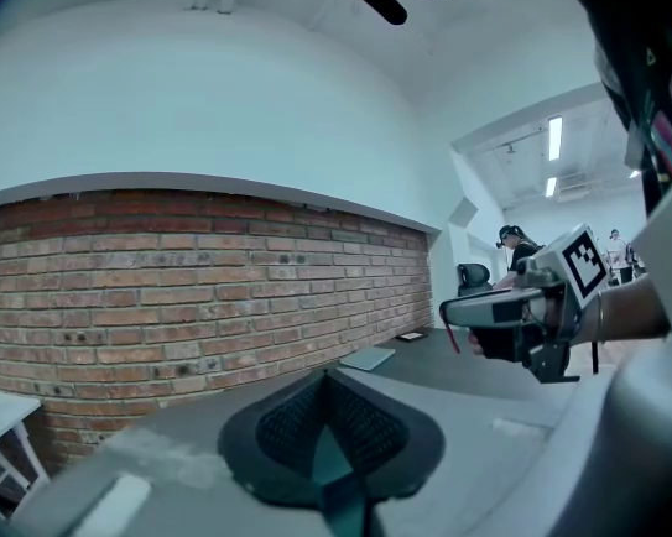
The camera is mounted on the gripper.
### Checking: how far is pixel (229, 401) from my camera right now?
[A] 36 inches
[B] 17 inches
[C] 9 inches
B

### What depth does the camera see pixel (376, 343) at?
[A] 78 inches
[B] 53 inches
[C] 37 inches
C

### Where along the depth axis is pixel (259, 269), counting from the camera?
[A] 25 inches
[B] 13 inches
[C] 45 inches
A

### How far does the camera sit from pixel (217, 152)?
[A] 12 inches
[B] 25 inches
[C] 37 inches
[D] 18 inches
D

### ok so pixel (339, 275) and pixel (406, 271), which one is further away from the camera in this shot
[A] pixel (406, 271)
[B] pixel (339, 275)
A

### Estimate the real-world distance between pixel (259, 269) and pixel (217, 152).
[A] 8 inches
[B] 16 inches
B

